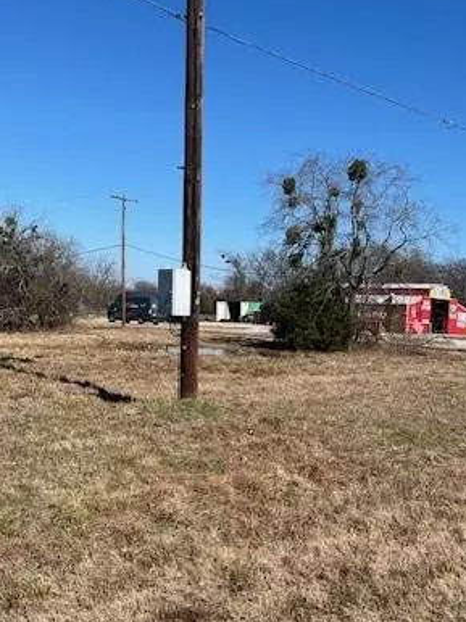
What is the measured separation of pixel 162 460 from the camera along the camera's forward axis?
826 cm

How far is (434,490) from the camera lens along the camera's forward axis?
7.33 m

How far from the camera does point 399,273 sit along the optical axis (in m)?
33.3

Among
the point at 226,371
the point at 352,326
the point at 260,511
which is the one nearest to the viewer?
the point at 260,511

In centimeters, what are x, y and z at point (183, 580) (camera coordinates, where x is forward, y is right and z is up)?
(484, -29, -158)

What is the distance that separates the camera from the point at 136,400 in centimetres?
1234

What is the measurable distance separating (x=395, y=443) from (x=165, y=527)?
4385 millimetres

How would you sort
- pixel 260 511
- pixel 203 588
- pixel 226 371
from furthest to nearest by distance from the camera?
pixel 226 371 > pixel 260 511 > pixel 203 588

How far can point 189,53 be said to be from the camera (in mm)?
11554

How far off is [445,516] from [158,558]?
2403 millimetres

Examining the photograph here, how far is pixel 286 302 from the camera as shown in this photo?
2772cm

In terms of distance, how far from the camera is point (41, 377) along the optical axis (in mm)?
15012

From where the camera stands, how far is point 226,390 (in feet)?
48.6

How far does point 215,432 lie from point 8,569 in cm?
504

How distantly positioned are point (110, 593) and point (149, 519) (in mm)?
1578

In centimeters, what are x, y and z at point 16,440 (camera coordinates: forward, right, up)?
(881, -227, -136)

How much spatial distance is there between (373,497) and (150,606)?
10.4ft

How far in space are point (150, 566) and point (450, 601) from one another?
71.6 inches

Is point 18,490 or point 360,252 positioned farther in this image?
point 360,252

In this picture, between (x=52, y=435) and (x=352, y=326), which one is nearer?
(x=52, y=435)

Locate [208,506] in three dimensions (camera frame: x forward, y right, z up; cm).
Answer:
(662, -19, -156)

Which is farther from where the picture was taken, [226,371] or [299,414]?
[226,371]

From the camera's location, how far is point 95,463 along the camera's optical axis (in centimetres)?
789
